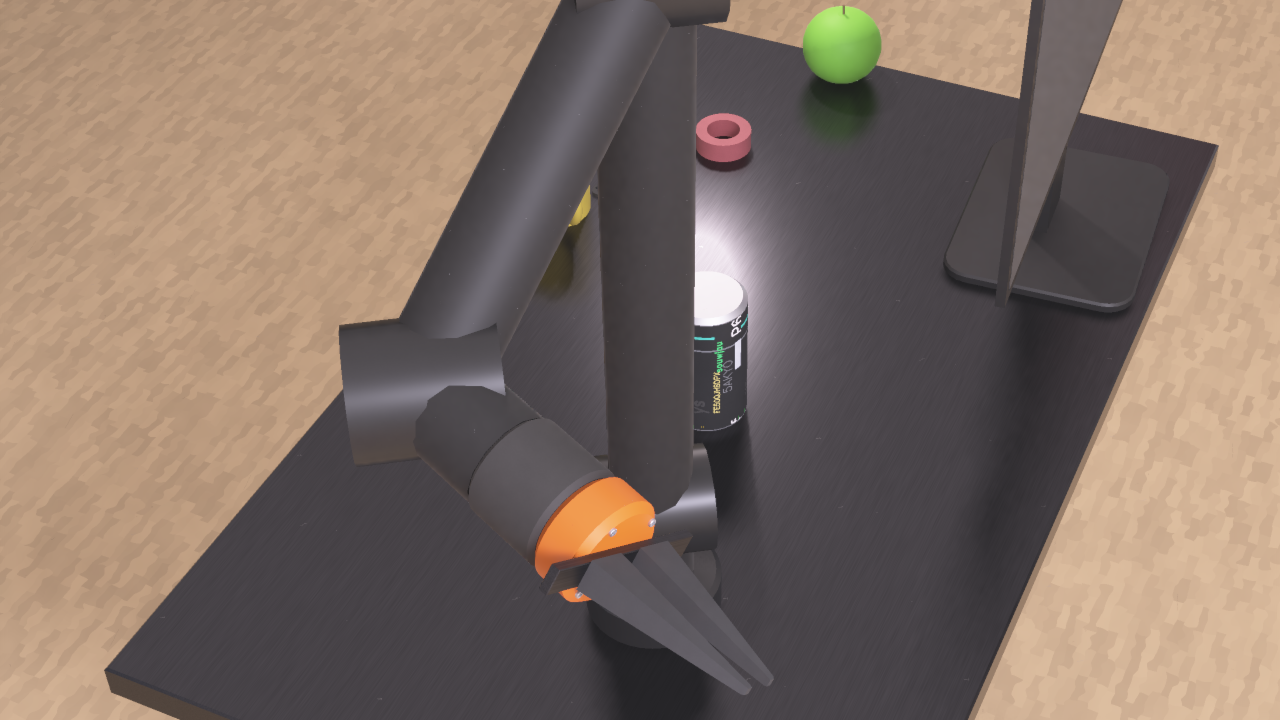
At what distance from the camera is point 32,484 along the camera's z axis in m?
2.622

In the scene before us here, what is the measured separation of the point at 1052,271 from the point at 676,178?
680 millimetres

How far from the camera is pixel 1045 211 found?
70.86 inches

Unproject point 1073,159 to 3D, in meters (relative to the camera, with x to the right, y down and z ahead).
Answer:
(0.409, -0.189, 1.896)

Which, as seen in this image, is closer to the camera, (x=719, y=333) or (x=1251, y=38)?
(x=719, y=333)

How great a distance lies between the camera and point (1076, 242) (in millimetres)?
1803

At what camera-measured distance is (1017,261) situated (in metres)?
1.575

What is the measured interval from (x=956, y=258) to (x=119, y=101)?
74.59 inches

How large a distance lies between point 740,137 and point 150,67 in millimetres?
1715

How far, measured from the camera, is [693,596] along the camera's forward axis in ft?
3.329

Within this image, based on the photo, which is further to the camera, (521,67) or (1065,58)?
(521,67)

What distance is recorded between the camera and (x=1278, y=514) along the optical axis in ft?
8.285

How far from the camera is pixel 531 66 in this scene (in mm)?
1086

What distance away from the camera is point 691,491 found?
1409 millimetres

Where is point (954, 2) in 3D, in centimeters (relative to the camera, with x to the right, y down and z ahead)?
(53.7, -61.1, 343.4)

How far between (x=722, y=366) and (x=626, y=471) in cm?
24.1
